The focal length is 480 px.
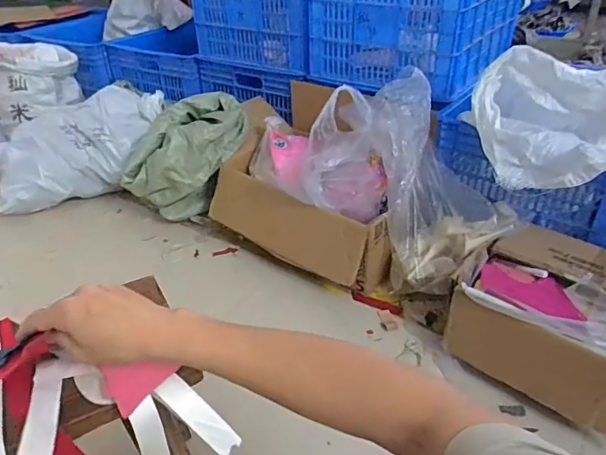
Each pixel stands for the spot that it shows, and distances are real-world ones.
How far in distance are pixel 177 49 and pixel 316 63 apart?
0.887 meters

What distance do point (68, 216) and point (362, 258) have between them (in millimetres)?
1030

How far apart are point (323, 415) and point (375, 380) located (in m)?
0.064

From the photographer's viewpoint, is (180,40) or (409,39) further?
(180,40)

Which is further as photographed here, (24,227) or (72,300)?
(24,227)

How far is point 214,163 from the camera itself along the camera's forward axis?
55.34 inches

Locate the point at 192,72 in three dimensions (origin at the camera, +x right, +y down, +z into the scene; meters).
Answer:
(-0.401, -0.564, 1.757)

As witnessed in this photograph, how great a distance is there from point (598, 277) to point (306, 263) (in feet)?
2.211

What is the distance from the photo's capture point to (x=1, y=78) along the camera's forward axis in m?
1.783

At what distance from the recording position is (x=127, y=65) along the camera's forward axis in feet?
6.274

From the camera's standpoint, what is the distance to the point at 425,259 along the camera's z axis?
1174mm

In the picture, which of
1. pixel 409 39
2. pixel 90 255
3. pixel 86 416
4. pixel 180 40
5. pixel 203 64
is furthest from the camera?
pixel 180 40

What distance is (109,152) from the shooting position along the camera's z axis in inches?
61.99

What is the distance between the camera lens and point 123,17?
204.6cm

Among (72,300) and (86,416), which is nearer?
(72,300)

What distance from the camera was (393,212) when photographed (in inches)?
46.12

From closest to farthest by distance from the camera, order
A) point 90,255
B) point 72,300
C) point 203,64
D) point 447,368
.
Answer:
1. point 72,300
2. point 447,368
3. point 90,255
4. point 203,64

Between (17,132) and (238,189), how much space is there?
0.869 metres

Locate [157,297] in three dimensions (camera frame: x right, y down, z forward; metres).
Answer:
(-0.190, 0.092, 0.629)

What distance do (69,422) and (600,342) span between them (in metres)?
0.879

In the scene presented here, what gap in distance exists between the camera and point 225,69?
1694 millimetres

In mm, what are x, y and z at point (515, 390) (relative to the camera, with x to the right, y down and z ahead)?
(439, 336, 996)

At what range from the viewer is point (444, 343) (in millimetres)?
1093
